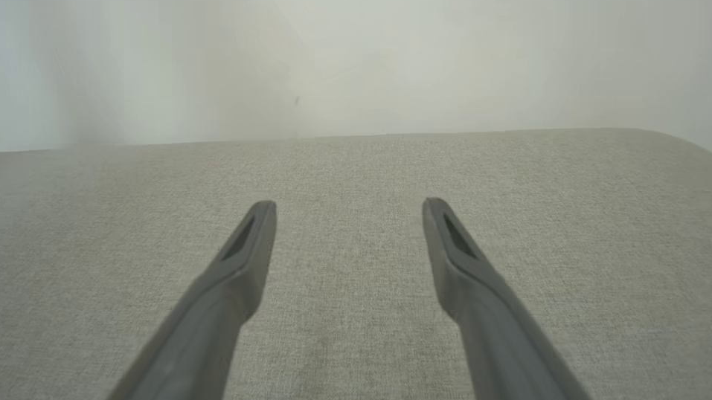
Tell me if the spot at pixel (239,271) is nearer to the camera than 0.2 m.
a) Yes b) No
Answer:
a)
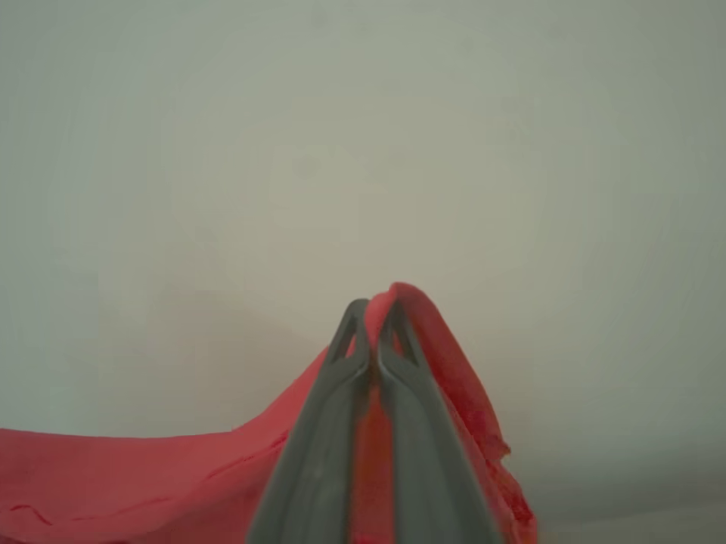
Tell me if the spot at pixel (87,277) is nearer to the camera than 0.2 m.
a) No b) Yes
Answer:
a)
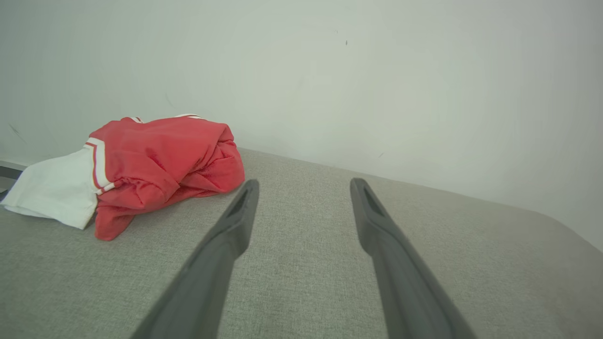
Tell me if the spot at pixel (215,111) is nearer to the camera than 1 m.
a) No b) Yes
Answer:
b)
